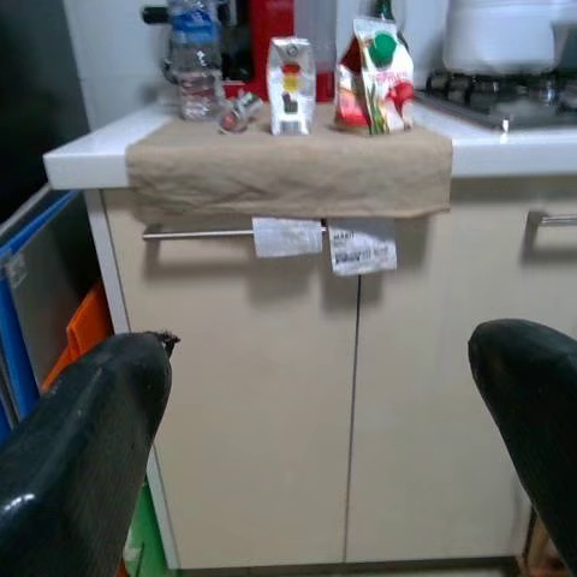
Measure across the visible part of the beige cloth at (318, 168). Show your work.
Physical size ≈ 32.4 cm
Edges: (128, 173), (451, 165)
Apparent size = sqrt((451 - 128)^2 + (173 - 165)^2) = 323 px
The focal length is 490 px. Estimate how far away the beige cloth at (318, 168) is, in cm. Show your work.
Distance = focal length * physical size / apparent size = 490 * 32.4 / 323 = 49.2 cm
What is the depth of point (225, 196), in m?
0.504
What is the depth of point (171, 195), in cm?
50.5
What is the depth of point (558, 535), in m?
0.075
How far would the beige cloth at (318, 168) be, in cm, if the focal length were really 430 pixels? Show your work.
Distance = focal length * physical size / apparent size = 430 * 32.4 / 323 = 43.1 cm
